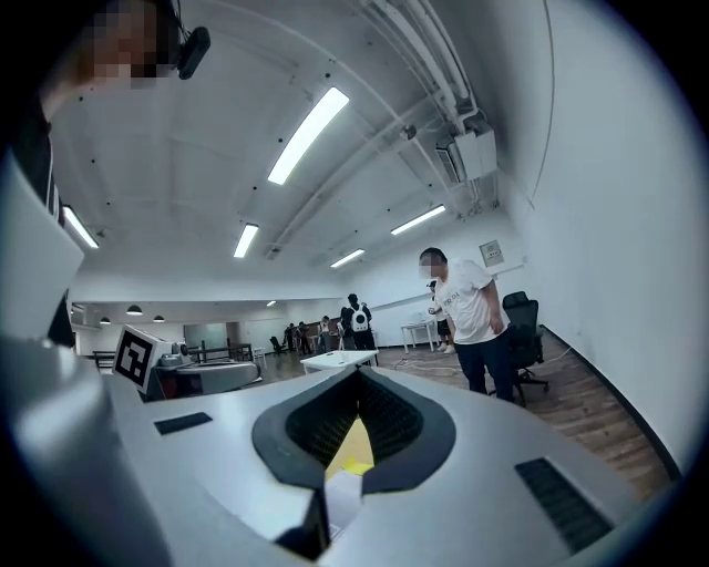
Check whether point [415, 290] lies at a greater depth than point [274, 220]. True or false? true
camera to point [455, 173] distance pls 207cm
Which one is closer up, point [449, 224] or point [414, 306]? point [449, 224]
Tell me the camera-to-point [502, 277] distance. 328cm
